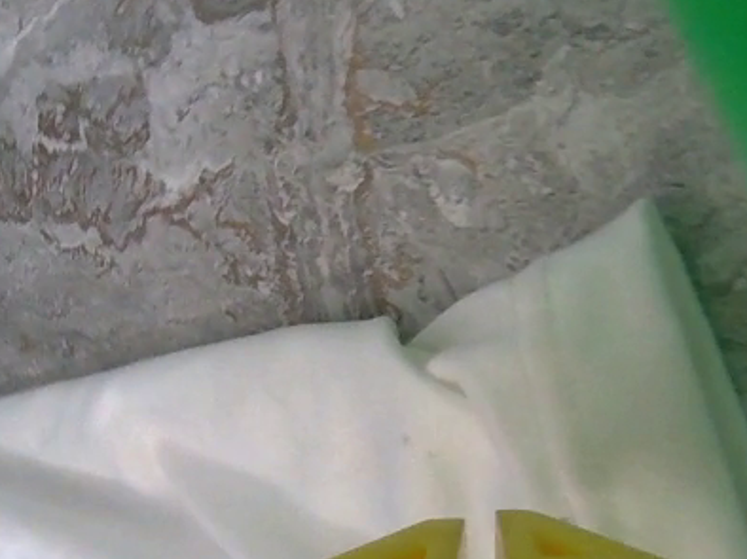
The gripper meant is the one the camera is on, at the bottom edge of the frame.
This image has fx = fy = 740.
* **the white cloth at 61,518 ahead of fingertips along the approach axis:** 0.098 meters
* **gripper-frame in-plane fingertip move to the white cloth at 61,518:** 0.124 meters left and 0.089 meters down
